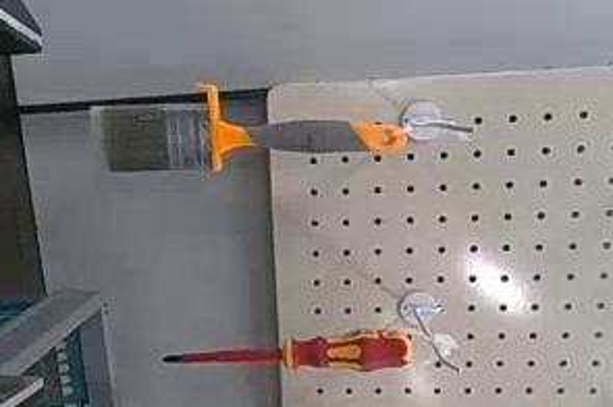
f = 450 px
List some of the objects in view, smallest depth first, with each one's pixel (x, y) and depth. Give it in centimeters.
1. white hook: [424, 121], 33.9 cm
2. red screwdriver: [358, 349], 35.8 cm
3. white hook: [416, 308], 42.7 cm

